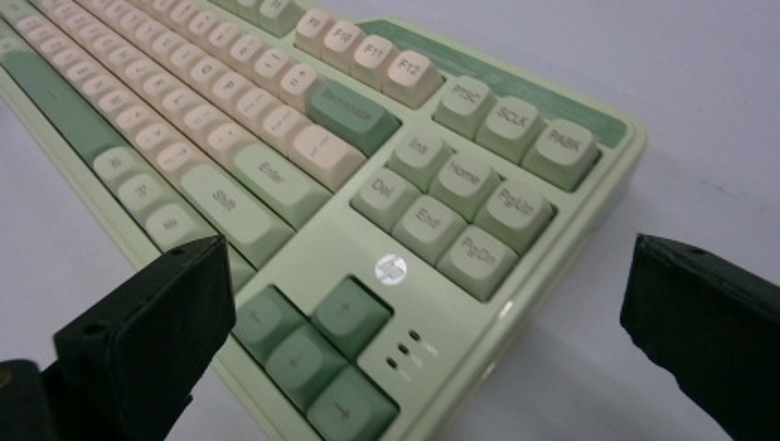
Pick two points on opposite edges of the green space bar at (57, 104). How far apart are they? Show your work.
Physical span ≈ 1.7 cm
Endpoints: (46, 115), (73, 91)
Span in the image = √((73 - 46)² + (115 - 91)²) = 36 px
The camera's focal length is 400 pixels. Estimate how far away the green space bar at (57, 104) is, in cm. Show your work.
Distance = focal length · physical span / span in the image = 400 · 1.7 / 36 = 18.9 cm
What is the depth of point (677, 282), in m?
0.074
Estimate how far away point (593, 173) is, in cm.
13.0
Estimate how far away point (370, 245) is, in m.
0.131
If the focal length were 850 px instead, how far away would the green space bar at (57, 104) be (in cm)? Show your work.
Distance = focal length · physical span / span in the image = 850 · 1.7 / 36 = 40.1 cm
